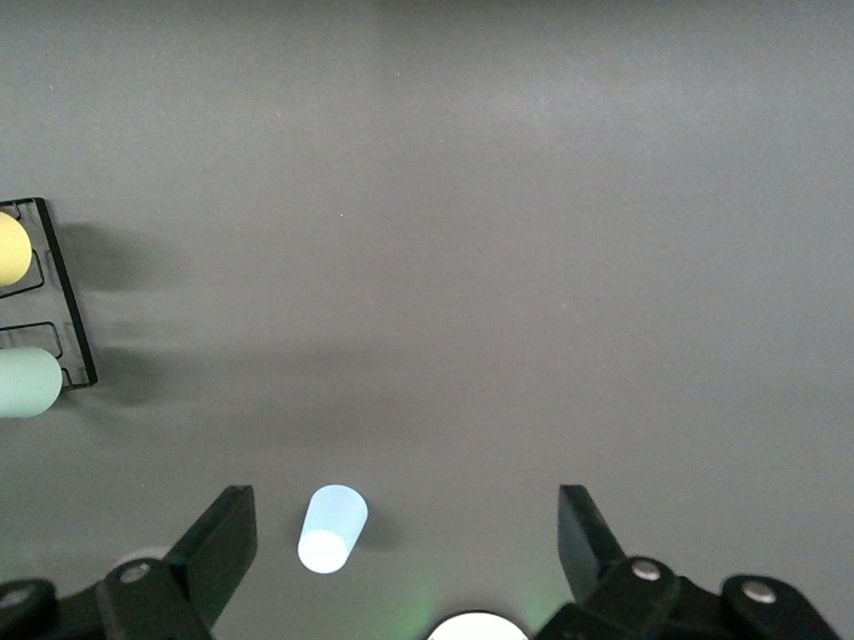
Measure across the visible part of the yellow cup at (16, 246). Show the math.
Actual size ≈ 6.2 cm
Edges: (16, 220), (16, 281)
Apparent size = 281 - 220 = 61 px
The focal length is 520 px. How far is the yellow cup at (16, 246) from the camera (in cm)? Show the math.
Distance from the camera = focal length × actual size / apparent size = 520 × 6.2 / 61 = 52.9 cm
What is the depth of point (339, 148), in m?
0.55
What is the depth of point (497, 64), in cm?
52.6
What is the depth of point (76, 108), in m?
0.56
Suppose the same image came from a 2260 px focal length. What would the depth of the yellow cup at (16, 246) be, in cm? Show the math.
Distance from the camera = focal length × actual size / apparent size = 2260 × 6.2 / 61 = 229.7 cm
